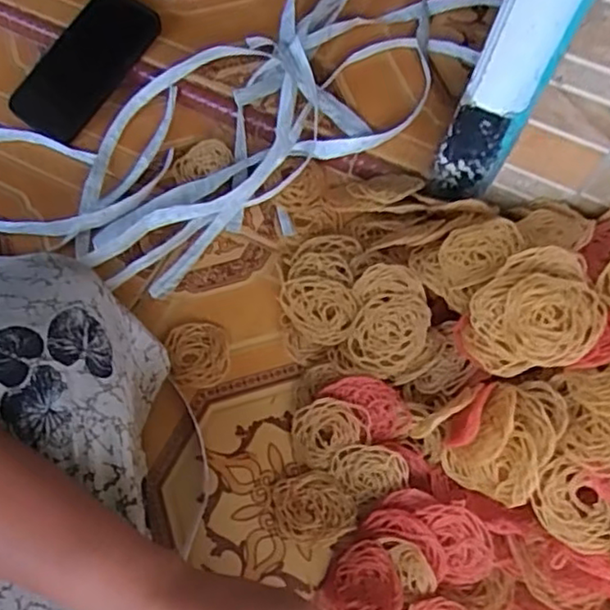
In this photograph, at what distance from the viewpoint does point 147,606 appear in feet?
1.11

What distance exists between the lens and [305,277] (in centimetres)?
57.3

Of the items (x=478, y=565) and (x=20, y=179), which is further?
(x=20, y=179)

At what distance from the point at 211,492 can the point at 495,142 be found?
1.209 feet

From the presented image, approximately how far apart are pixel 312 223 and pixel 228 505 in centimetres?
26.7

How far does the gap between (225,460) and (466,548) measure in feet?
0.62

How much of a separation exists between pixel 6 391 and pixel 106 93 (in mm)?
389

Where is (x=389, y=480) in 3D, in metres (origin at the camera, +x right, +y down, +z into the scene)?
(0.063, 0.134, 0.498)

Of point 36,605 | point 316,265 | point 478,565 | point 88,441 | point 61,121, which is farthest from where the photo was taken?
point 61,121

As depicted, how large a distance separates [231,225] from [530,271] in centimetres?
26.3

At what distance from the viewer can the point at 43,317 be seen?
16.24 inches

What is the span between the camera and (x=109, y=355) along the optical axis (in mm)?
436

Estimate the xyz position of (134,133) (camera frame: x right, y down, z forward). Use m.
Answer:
(-0.172, -0.170, 0.647)

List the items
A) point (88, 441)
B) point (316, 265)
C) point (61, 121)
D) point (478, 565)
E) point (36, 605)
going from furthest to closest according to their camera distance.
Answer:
point (61, 121) > point (316, 265) > point (478, 565) > point (88, 441) > point (36, 605)

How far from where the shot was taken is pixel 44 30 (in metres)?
0.69

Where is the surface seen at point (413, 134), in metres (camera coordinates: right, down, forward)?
(0.103, -0.166, 0.660)

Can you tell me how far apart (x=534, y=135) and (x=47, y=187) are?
0.43 m

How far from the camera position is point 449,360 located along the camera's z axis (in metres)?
0.51

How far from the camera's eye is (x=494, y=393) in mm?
465

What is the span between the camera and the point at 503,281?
48.4cm

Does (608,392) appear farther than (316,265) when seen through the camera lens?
No

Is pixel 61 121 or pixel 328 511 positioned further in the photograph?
pixel 61 121

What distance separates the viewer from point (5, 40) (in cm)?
69.9
